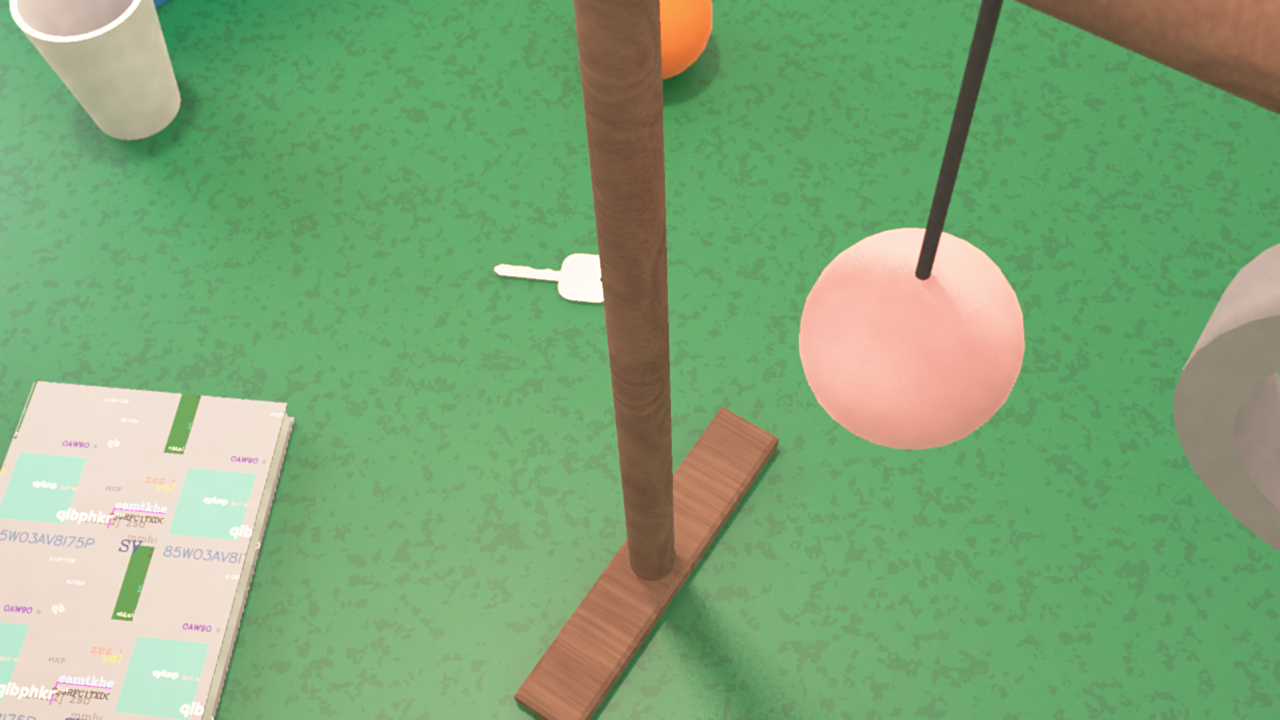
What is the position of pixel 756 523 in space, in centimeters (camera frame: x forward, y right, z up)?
(62.4, 5.1, -7.2)

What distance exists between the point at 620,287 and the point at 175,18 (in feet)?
1.609

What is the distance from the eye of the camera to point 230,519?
0.616 metres

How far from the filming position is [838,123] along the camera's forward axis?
73.5 centimetres

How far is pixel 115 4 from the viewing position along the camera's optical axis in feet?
2.380

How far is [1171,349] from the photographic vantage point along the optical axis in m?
0.661

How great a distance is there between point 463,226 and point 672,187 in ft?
0.353

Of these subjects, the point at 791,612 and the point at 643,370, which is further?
the point at 791,612

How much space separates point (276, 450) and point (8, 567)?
0.122m

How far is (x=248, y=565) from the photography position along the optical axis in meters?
0.616

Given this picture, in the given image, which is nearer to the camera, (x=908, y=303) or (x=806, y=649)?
(x=908, y=303)

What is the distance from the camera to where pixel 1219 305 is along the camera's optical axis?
302 mm

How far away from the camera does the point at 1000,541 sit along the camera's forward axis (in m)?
0.616

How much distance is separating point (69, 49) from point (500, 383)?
0.260m

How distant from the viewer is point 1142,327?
26.28 inches

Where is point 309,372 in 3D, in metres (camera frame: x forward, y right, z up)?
(0.670, -0.157, -0.006)

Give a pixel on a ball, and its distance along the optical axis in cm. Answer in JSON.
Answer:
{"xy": [911, 340], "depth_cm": 32.5}

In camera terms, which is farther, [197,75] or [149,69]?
[197,75]
